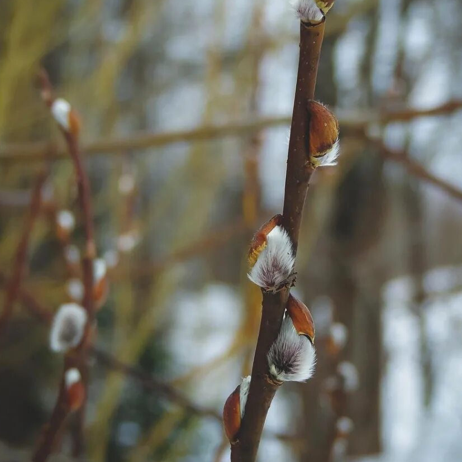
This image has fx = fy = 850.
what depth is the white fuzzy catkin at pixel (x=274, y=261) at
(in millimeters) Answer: It's 139mm away.
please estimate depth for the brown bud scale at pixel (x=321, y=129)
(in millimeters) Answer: About 137mm.
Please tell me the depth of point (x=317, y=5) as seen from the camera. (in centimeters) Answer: I'd say 13.6cm.
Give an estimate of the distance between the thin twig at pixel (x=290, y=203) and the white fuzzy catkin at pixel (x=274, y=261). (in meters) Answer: Roughly 0.010m.
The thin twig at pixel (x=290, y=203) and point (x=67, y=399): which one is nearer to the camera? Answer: The thin twig at pixel (x=290, y=203), by the look of it.
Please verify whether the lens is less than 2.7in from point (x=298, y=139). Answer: No.
